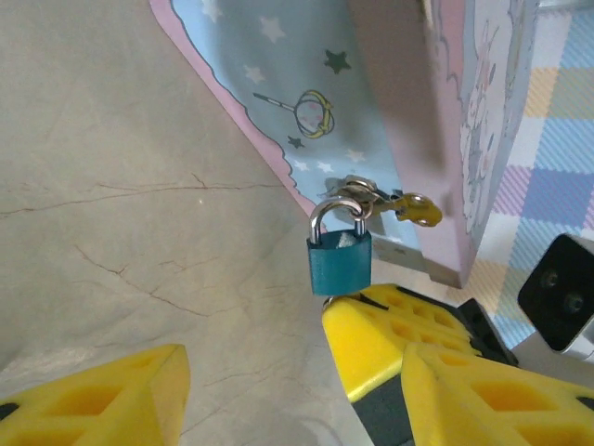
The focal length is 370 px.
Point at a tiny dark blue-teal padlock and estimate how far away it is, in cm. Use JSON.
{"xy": [339, 253], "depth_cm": 13.6}
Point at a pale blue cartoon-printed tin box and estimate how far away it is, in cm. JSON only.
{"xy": [401, 95], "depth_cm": 8.1}
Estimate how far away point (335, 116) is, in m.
0.10
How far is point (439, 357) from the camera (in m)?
0.08
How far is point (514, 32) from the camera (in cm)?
13.0
